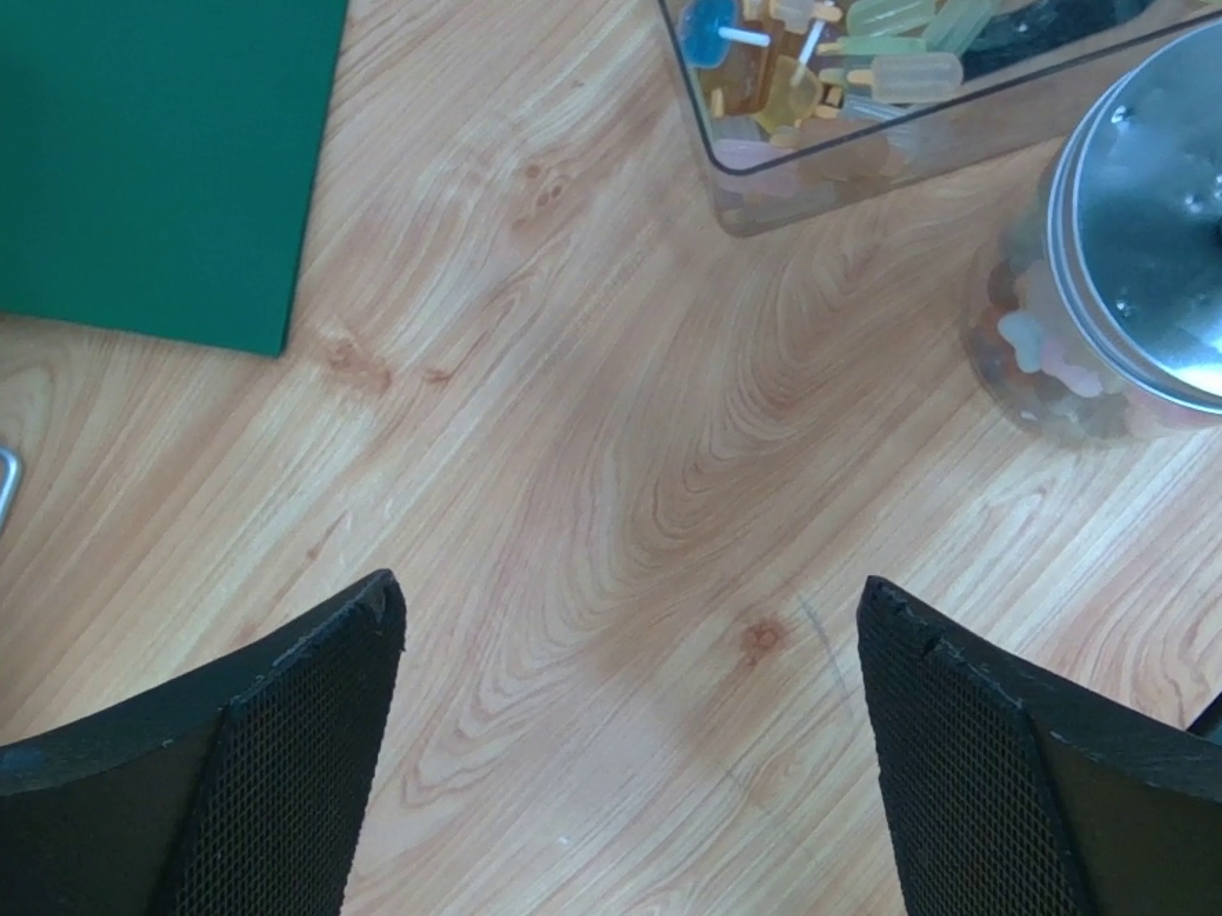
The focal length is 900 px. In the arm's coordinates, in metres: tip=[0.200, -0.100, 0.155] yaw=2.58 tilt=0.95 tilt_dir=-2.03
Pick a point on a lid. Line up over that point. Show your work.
Lid: pixel (1189, 254)
Spot straight below the gripper: (700, 576)
Error right in the image ≈ 0.112 m
Error up in the image ≈ 0.073 m
Image right, in the arm's axes = (cos(yaw), sin(yaw)) = (cos(2.58), sin(2.58)) = (-0.846, 0.533)
Image up, in the arm's axes = (-sin(yaw), cos(yaw)) = (-0.533, -0.846)
Move = error right × image right + error up × image up = 0.112 × (-0.846, 0.533) + 0.073 × (-0.533, -0.846) = (-0.134, -0.002) m
New position = tip + move = (0.200, -0.100) + (-0.134, -0.002) = (0.066, -0.102) m
Length of the move = √((-0.134)² + (-0.002)²) = 0.134 m
Already lined up (within 0.02 m)? 0.134 ≥ 0.02, so no
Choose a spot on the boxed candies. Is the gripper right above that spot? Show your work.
Boxed candies: pixel (837, 35)
Spot straight below the gripper: (700, 576)
Error right in the image ≈ 0.045 m
Error up in the image ≈ 0.170 m
Image right, in the arm's axes = (cos(yaw), sin(yaw)) = (cos(2.58), sin(2.58)) = (-0.846, 0.533)
Image up, in the arm's axes = (-sin(yaw), cos(yaw)) = (-0.533, -0.846)
Move = error right × image right + error up × image up = 0.045 × (-0.846, 0.533) + 0.170 × (-0.533, -0.846) = (-0.129, -0.120) m
New position = tip + move = (0.200, -0.100) + (-0.129, -0.120) = (0.071, -0.220) m
Length of the move = √((-0.129)² + (-0.120)²) = 0.176 m
Lined up (within 0.02 m)? 0.176 ≥ 0.02, so no
